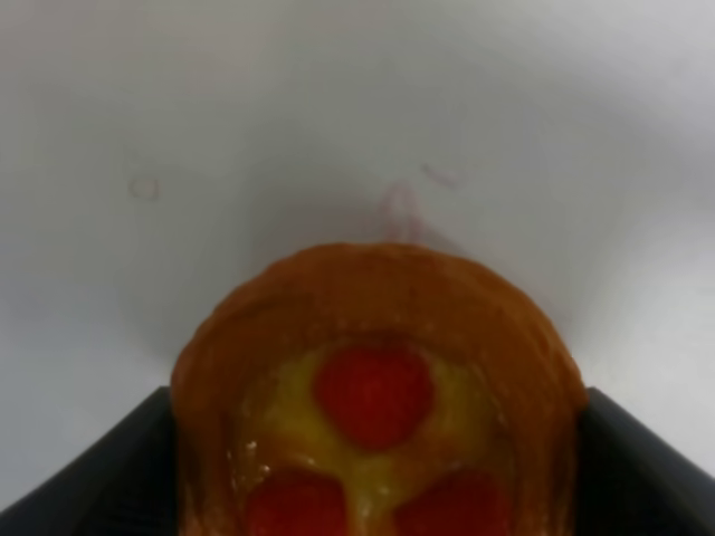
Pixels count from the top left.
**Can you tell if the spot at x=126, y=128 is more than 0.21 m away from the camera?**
no

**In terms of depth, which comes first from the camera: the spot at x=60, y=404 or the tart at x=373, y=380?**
tart at x=373, y=380

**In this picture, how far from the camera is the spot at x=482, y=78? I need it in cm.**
10.7

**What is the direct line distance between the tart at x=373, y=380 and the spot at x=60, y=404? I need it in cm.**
6.2

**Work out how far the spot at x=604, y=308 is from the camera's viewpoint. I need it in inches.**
4.5

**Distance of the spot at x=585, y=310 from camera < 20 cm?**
yes

